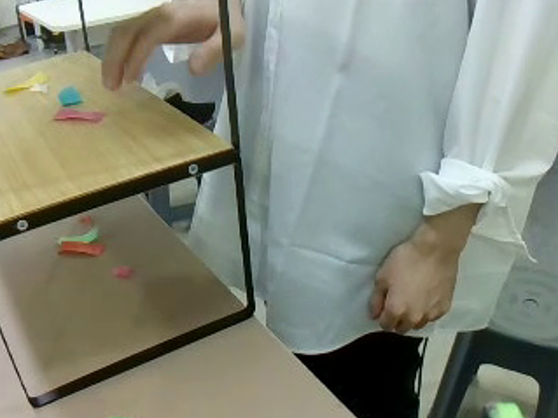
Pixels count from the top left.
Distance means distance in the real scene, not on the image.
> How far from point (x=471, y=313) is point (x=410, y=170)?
16.7 centimetres
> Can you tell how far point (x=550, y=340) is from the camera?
113.5 centimetres
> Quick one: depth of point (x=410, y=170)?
56.7 centimetres
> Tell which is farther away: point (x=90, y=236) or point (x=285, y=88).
point (x=90, y=236)
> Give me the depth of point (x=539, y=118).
50.7 centimetres
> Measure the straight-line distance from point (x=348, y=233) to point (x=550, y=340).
74.4 centimetres
